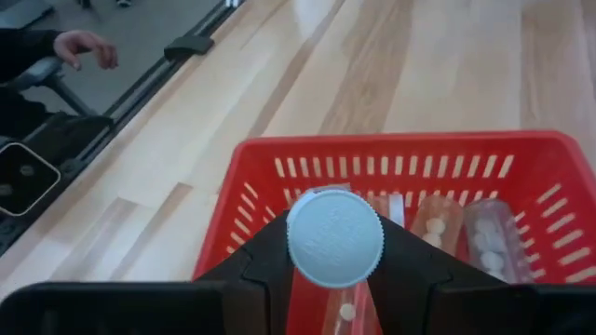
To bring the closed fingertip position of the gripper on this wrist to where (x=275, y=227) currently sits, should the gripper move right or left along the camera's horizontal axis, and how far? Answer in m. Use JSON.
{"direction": "left", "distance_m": 0.017}

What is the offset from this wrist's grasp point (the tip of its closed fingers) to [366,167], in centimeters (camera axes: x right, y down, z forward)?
(2.5, -1.9, 5.1)

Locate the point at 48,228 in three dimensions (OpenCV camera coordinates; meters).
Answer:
(-0.191, 0.045, 0.229)

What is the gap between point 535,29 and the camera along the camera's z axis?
0.879 ft

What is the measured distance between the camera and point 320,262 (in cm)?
7.6

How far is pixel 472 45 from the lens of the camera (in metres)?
0.271

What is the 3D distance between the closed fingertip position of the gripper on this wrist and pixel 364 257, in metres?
0.033

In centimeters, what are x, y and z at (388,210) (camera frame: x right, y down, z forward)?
(4.6, 2.1, 15.6)

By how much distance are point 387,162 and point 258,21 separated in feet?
0.979

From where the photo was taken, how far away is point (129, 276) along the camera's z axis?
0.192 meters

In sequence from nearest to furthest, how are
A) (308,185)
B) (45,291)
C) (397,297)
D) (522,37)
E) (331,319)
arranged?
(45,291)
(397,297)
(331,319)
(308,185)
(522,37)

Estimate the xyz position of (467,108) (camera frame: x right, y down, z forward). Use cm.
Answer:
(12.7, -4.6, 22.7)

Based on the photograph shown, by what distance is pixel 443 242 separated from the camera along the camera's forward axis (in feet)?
0.504

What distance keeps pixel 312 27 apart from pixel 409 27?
10.5cm

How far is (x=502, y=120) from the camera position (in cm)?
21.4

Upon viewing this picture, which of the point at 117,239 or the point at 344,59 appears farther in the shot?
the point at 344,59

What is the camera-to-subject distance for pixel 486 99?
0.229 m

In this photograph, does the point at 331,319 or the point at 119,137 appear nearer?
the point at 331,319

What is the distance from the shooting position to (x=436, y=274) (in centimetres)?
6.2

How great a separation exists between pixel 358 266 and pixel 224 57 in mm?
317

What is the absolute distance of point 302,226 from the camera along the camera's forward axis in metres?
0.079

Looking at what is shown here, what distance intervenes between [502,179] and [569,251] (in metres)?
0.041

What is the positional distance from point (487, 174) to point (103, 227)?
25.1cm

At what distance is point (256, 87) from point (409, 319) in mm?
258

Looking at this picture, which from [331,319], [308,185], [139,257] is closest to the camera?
[331,319]

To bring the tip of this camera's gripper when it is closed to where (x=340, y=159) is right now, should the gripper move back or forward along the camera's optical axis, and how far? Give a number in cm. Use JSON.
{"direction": "forward", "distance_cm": 5.5}

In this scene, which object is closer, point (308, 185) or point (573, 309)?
point (573, 309)
